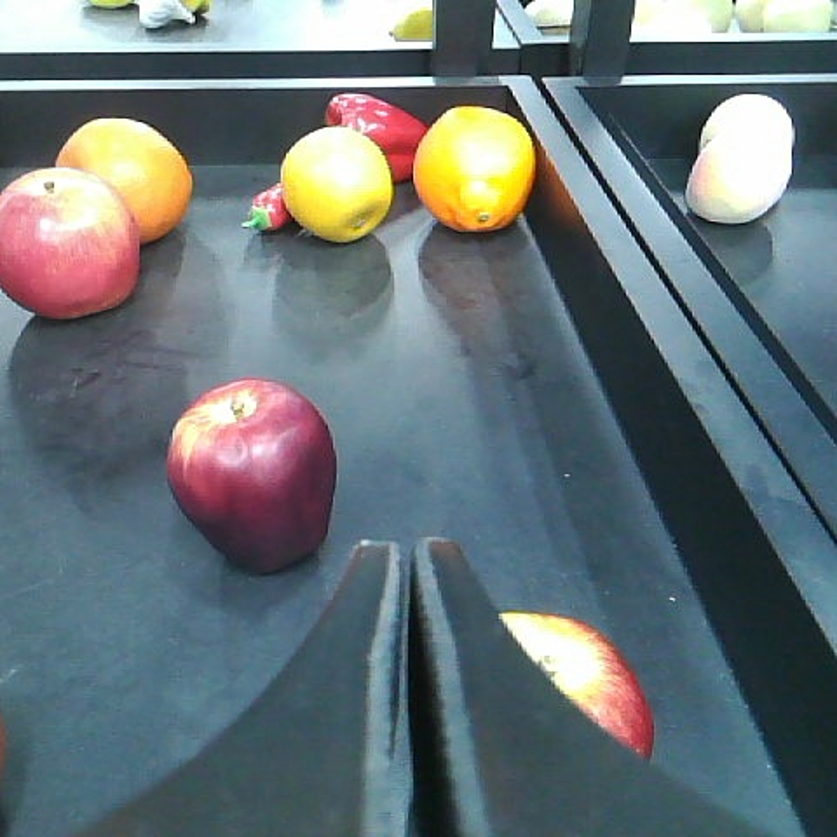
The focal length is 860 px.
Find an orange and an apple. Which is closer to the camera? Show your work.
Orange: pixel (119, 149), depth: about 61.3 cm
Apple: pixel (61, 236), depth: about 52.6 cm
Compare the depths: 52.6 < 61.3
Closer: apple
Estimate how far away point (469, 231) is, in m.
0.678
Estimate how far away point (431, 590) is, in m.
0.101
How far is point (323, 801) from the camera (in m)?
0.061
